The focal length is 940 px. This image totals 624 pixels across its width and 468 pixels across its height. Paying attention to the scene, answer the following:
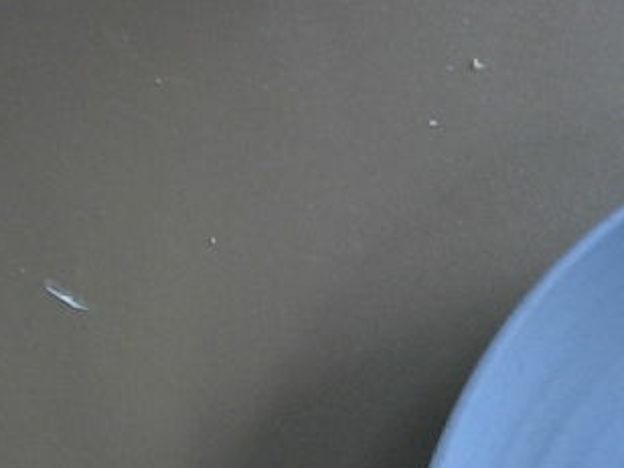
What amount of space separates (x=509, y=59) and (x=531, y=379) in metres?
0.077

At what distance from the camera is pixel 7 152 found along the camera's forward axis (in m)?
0.190

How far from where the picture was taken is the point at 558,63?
0.220 metres

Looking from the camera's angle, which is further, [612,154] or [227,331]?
[612,154]

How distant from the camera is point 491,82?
215mm

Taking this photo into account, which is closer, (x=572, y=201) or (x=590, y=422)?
(x=590, y=422)

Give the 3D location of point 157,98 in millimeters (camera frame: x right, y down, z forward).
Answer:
(-32, -28, 199)

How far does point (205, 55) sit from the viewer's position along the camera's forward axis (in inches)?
7.98

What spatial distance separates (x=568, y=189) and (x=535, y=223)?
0.038ft

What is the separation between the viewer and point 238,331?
191 millimetres

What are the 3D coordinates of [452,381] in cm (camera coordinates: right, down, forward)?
(3.0, 3.1, 19.9)

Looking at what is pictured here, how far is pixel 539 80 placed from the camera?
0.714 feet

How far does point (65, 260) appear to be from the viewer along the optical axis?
187 millimetres

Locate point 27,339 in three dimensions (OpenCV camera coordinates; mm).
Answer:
(-55, 21, 183)

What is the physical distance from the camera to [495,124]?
0.213m

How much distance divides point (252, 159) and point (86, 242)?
0.038m

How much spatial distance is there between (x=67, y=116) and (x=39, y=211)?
0.068 feet

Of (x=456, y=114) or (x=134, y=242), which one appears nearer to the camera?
(x=134, y=242)

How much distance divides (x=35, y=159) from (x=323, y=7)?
7.0 centimetres

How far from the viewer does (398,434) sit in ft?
0.635
